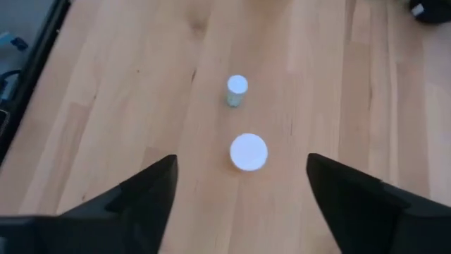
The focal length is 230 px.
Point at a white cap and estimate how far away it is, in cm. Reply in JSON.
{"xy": [248, 147], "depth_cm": 27.4}
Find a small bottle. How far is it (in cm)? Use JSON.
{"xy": [237, 83], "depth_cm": 29.9}
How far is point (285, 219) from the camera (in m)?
0.316
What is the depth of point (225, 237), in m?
0.307
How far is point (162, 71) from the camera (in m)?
0.364
